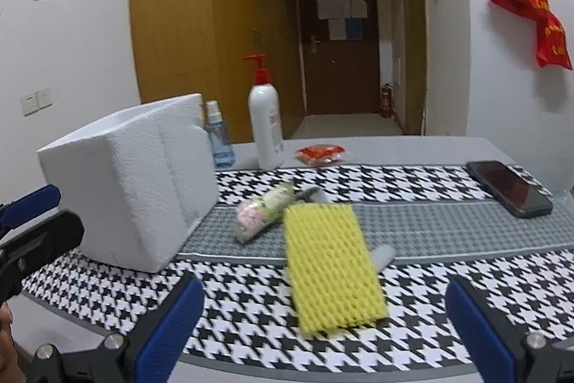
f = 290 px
the yellow sponge at pixel <333, 268> physical width - 2.8 inches
estimated depth of the checked cloth at pixel <489, 276> - 9.7 inches
